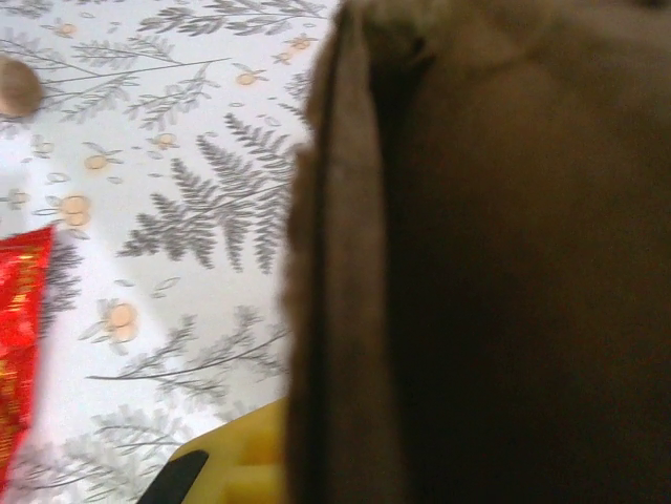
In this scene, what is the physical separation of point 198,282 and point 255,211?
0.138 ft

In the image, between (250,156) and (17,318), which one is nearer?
(17,318)

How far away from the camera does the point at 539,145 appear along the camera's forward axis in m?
0.200

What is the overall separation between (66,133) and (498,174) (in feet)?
0.696

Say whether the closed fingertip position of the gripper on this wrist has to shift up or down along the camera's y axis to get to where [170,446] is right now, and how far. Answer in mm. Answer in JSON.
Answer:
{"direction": "down", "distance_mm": 37}

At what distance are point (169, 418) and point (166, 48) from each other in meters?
0.197

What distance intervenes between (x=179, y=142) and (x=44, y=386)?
122 mm

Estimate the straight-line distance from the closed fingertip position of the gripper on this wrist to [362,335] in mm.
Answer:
62

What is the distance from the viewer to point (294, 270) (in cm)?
18.2

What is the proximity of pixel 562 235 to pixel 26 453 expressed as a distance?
0.225 m

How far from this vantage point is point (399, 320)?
16.1 centimetres

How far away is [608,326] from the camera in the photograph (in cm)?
15.8

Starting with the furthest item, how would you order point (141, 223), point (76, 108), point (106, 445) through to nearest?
point (76, 108) > point (141, 223) > point (106, 445)

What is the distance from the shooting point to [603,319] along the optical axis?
0.159 meters

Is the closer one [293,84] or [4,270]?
[4,270]

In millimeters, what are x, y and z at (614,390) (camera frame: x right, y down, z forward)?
(100, 50, 147)

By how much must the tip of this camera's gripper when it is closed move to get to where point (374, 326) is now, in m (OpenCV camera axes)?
(0.012, -0.006, 0.065)

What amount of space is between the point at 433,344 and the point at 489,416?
0.032 m

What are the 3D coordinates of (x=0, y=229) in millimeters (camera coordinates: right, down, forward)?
(-149, -10, 178)

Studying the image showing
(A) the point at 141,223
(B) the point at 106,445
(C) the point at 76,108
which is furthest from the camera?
(C) the point at 76,108

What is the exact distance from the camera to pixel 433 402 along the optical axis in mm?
151

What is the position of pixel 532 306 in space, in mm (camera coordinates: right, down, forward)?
(77, 21, 163)

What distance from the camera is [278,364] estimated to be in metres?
0.165

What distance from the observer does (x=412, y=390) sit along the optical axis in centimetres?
15.3

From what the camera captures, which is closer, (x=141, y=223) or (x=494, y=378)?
(x=494, y=378)

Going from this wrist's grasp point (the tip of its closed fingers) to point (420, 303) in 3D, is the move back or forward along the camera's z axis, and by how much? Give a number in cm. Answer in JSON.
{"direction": "forward", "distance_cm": 7.0}

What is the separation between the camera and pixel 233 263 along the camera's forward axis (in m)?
0.181
